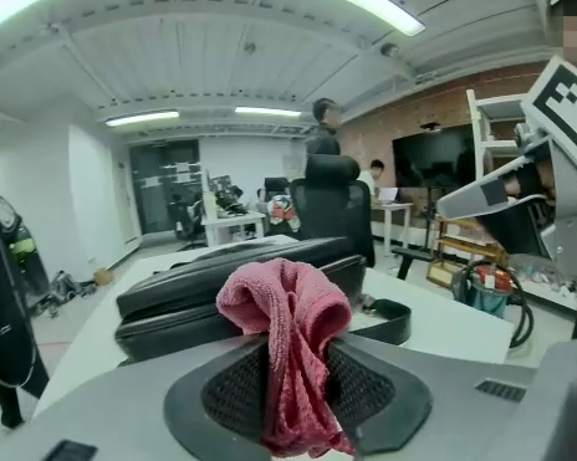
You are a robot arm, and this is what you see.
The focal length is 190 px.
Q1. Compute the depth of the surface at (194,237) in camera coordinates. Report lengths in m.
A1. It's about 3.30 metres away.

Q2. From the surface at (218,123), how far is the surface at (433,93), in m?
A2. About 3.98 metres apart.

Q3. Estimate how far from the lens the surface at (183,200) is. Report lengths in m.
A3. The surface at (183,200) sits about 3.06 metres away.

